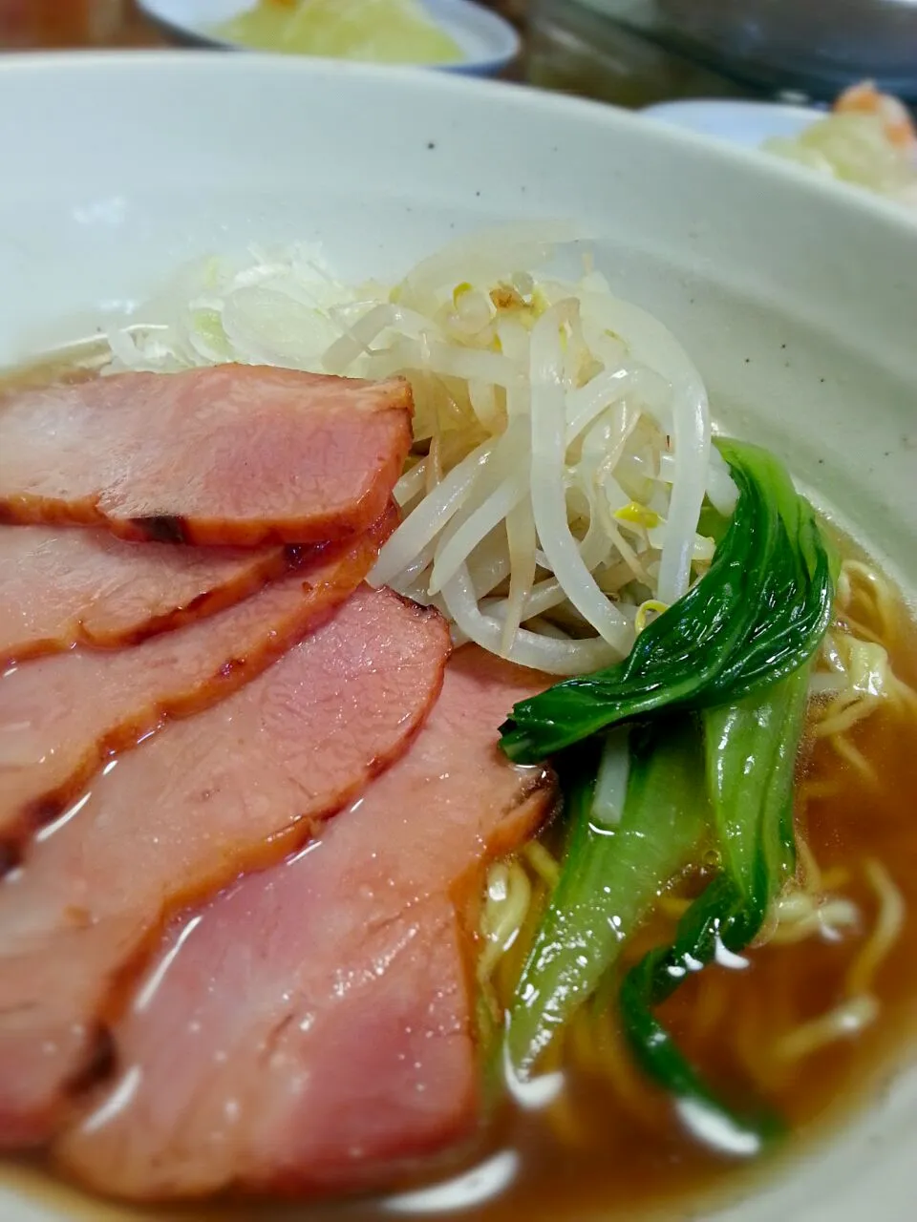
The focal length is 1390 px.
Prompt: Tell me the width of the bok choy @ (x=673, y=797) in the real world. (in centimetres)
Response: 4.0

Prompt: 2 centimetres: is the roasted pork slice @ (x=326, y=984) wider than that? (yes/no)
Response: yes

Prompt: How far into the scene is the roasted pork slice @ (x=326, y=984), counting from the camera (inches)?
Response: 6.2

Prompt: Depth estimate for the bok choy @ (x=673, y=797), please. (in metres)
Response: 0.184

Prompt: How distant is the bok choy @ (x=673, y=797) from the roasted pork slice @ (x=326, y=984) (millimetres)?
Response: 54

